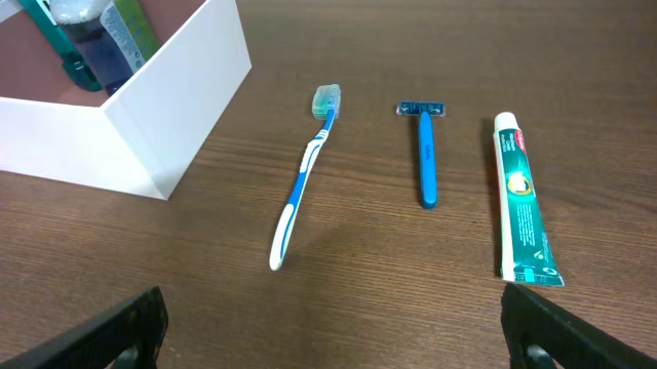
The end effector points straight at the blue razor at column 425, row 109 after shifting 9.0 cm right and 0.6 cm up.
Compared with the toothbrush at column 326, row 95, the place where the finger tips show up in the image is lower.
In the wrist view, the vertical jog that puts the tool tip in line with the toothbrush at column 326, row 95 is 1.5 cm up.
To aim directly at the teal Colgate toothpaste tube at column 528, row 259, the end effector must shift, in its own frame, down.
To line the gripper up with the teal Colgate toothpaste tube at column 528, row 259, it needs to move 12.7 cm right.
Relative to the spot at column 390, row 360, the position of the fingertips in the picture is higher.
